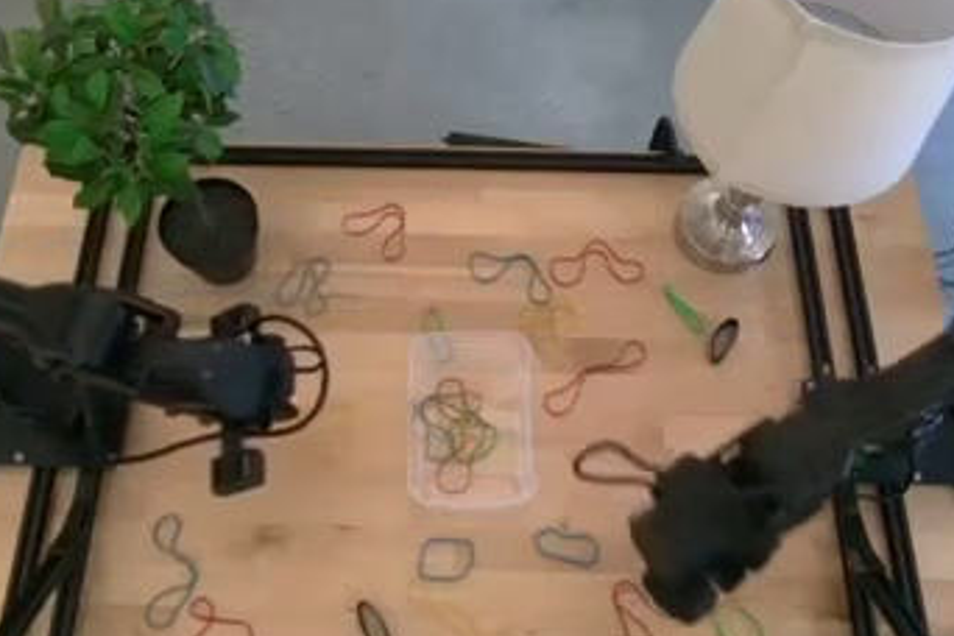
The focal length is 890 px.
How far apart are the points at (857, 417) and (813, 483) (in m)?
0.061
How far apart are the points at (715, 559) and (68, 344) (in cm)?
59.0
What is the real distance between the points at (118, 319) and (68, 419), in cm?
26.9
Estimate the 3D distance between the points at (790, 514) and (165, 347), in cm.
50.0
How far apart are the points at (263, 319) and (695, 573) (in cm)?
46.9
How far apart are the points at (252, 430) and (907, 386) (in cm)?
55.6
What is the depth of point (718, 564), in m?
0.825
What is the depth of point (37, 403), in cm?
88.5
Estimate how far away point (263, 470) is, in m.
0.805
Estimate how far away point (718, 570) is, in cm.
81.4
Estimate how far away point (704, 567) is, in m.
0.810
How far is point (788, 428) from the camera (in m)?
0.676
